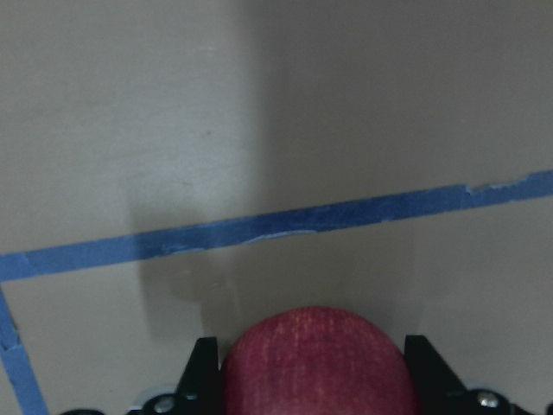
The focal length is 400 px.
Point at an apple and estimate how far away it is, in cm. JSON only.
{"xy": [309, 360], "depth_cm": 12.4}
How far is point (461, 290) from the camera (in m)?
0.159
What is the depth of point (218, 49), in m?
0.126
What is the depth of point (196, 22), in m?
0.124
